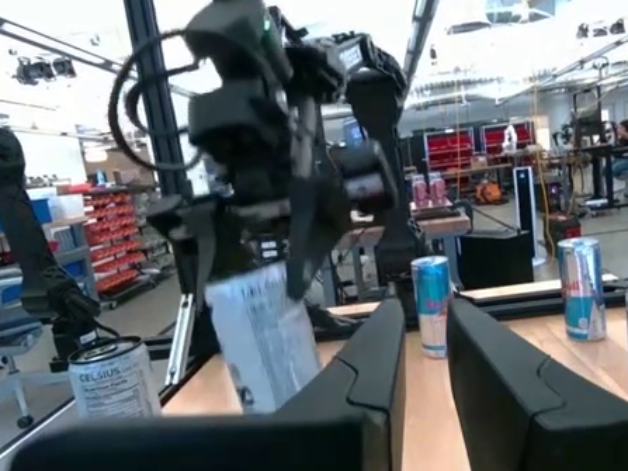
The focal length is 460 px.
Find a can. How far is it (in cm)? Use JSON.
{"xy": [580, 249], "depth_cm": 59.9}
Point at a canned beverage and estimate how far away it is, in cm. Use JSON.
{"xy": [111, 377], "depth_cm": 34.7}
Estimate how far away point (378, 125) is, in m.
0.676
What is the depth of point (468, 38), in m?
4.862
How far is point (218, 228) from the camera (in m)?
0.323
